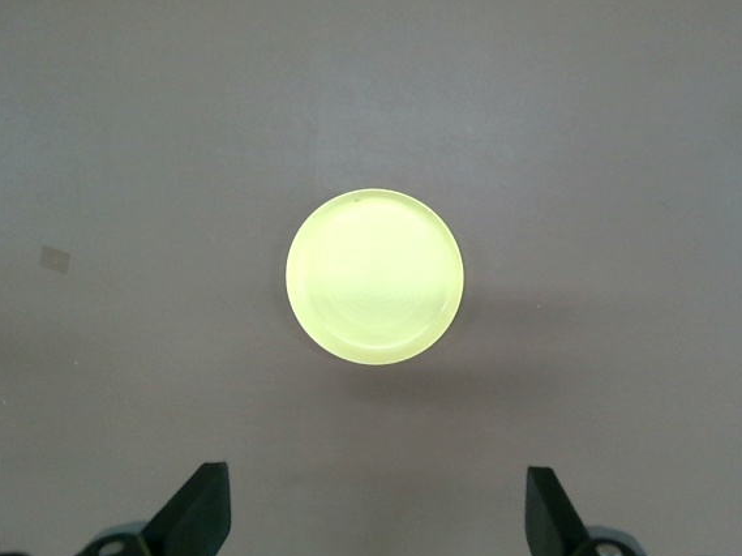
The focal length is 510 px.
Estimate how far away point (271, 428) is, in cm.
57.2
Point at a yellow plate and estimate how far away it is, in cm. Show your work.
Pixel: (376, 270)
Edge pixels: (286, 276), (462, 276)
Apparent size = 462 - 286 = 176 px
Physical size ≈ 18.5 cm
Distance from the camera = focal length * physical size / apparent size = 510 * 18.5 / 176 = 53.6 cm
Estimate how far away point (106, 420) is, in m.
0.572
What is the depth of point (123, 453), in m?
0.578
